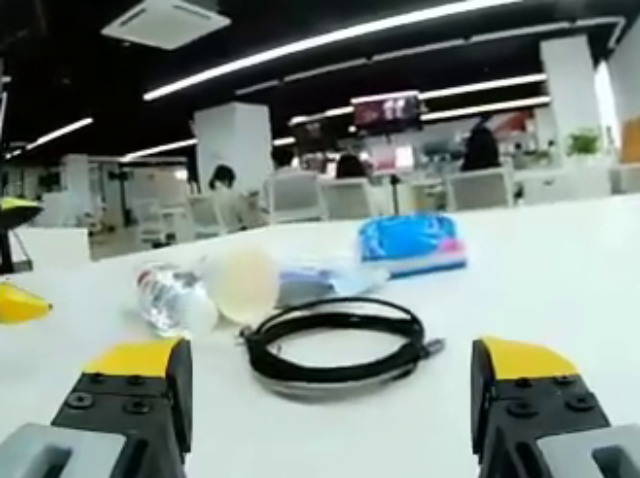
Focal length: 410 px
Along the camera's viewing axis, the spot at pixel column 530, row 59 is 16.1 ft out.
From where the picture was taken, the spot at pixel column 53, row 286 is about 1.9 ft away.
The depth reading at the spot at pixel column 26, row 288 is 1.8 ft.
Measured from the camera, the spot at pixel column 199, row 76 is 16.3 ft away.
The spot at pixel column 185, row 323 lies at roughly 1.2 ft from the camera.
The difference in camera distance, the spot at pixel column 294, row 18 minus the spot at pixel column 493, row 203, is 4.5 ft.
